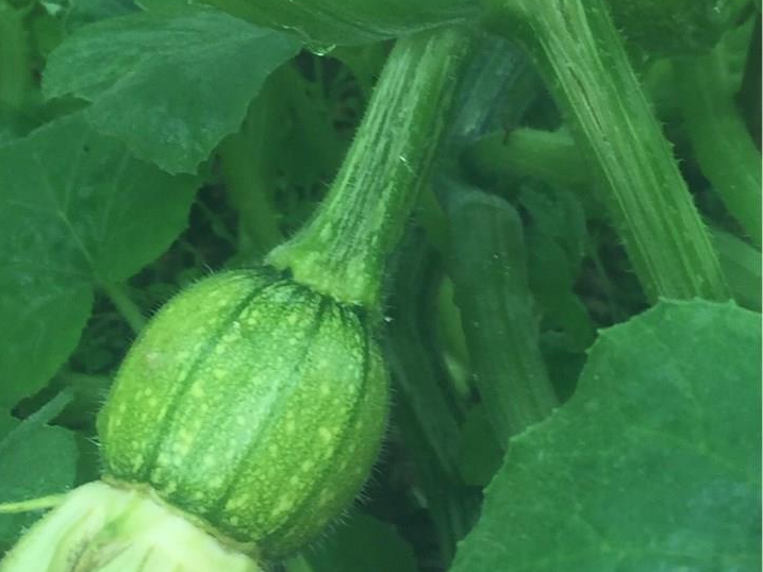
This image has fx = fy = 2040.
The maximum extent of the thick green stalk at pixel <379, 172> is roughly 5.0 cm.
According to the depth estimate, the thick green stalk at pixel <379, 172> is 34.9 cm from the camera.
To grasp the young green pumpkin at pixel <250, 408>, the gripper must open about 4.8 cm.
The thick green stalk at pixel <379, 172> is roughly 1.4 cm across.
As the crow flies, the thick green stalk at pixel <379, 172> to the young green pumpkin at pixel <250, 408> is 4.9 cm.
